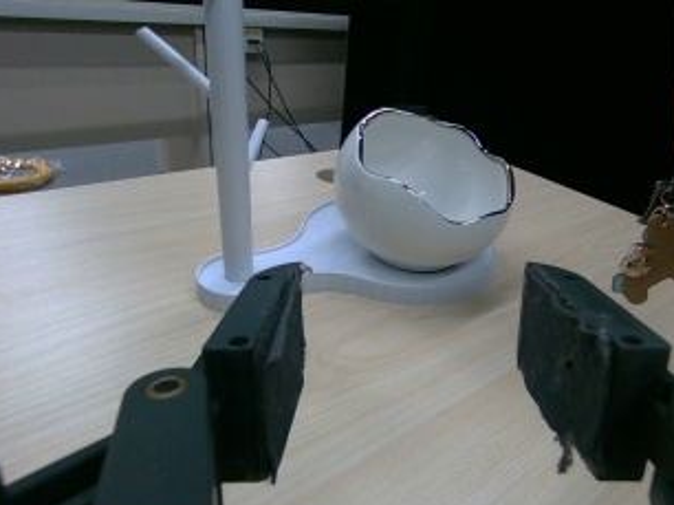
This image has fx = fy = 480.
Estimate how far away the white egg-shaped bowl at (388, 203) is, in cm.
34.1
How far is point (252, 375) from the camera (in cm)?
7.0
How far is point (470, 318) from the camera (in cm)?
34.4
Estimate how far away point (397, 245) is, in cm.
33.0
